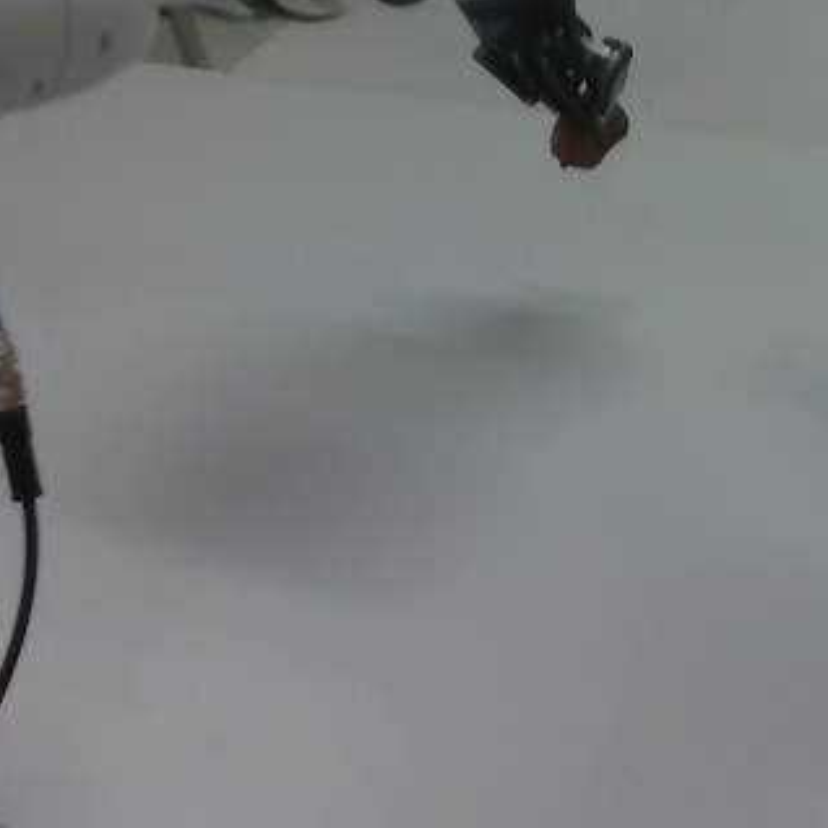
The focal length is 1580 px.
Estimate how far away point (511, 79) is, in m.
1.126
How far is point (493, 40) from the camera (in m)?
1.043
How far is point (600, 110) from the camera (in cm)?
109.4
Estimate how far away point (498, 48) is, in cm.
104.7
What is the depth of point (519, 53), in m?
1.083
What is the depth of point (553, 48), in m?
1.064
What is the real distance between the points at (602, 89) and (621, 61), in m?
0.027
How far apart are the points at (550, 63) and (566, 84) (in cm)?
2.3
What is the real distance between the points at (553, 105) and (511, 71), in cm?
3.8
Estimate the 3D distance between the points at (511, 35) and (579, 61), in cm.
5.6
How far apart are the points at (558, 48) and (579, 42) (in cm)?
1.5
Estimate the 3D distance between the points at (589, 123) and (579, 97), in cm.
3.1
